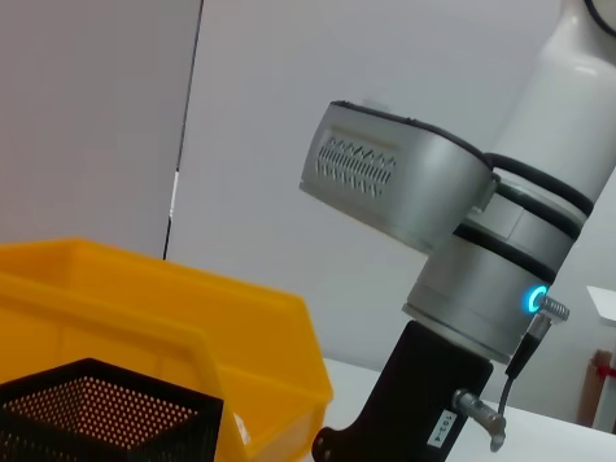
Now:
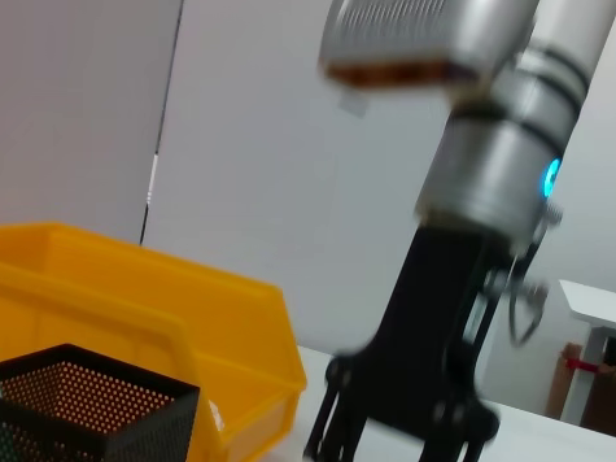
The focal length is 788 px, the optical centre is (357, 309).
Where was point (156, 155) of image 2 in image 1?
[177, 171]
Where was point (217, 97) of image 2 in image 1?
[237, 110]
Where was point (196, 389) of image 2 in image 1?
[220, 402]
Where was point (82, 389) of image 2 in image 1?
[105, 404]
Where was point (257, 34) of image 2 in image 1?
[276, 45]
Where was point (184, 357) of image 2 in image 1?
[208, 370]
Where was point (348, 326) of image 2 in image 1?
[373, 339]
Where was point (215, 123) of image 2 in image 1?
[236, 136]
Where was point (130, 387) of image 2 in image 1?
[153, 401]
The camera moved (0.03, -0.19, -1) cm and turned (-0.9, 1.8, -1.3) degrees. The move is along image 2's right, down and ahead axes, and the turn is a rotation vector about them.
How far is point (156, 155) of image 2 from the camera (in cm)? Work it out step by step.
In image 1: (177, 171)
Lens distortion: small
With the camera's turn undone = (177, 171) rotated by (0.9, -1.8, 1.3) degrees = (154, 153)
Disparity in x = 154 - 156 = -2 px, too small to triangulate
Depth by eye ≈ 85.8 cm
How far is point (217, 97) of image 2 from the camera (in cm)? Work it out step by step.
In image 1: (237, 110)
Lens distortion: small
With the camera's turn undone = (237, 110) rotated by (0.9, -1.8, 1.3) degrees = (216, 93)
Disparity in y = 93 - 97 = -4 px, too small to triangulate
Depth by eye ≈ 83.9 cm
